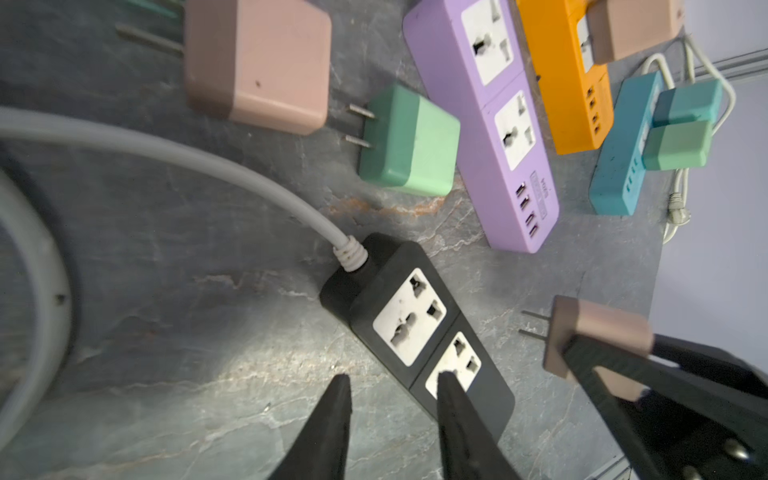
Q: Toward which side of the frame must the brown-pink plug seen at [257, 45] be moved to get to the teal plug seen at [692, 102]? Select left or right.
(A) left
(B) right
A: (B)
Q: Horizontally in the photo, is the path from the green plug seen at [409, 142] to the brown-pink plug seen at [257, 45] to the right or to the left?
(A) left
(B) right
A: (A)
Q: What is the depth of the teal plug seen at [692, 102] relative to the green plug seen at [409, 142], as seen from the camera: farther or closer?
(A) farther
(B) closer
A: (A)
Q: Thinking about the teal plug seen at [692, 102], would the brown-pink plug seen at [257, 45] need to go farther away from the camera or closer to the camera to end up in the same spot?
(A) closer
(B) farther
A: (B)
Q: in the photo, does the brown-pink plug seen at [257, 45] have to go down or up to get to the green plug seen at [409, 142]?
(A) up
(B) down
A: (B)
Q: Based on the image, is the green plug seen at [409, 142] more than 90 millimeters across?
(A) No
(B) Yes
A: (A)
